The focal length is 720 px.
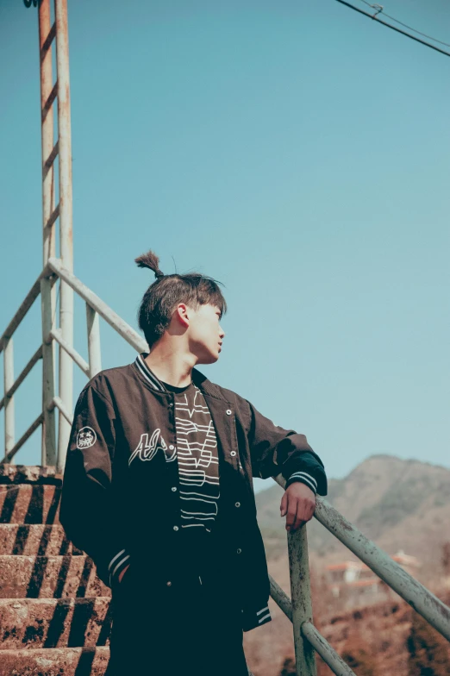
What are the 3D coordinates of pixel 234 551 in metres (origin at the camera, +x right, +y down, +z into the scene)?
(0.02, 0.54, 1.82)

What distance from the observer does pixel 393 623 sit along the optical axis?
17672 mm

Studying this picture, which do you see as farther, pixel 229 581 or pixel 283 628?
pixel 283 628

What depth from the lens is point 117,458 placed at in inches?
73.5

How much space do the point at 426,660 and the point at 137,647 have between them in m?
11.1

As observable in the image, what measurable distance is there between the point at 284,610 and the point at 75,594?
3.27 ft

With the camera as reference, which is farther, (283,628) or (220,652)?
(283,628)

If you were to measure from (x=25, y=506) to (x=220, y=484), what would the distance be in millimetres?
1392

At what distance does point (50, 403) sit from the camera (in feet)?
13.2

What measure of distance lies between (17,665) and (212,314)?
1151 millimetres

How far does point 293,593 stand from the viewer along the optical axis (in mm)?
1941

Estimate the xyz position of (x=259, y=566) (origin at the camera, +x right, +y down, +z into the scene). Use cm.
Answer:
(9, 59, 186)

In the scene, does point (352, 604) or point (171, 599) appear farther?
point (352, 604)

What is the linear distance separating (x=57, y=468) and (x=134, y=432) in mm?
1493

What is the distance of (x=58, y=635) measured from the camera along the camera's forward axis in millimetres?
2352

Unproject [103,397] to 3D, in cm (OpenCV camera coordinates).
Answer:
(-33, 16, 192)

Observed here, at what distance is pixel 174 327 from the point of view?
2.14 meters

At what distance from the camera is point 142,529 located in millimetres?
1742

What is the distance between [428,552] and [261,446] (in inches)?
2689

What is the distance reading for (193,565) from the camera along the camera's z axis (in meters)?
1.73

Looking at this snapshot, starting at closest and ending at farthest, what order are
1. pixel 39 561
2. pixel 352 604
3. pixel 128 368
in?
pixel 128 368
pixel 39 561
pixel 352 604

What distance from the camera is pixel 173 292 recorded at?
2186mm

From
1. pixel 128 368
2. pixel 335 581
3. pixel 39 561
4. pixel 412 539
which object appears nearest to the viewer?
pixel 128 368
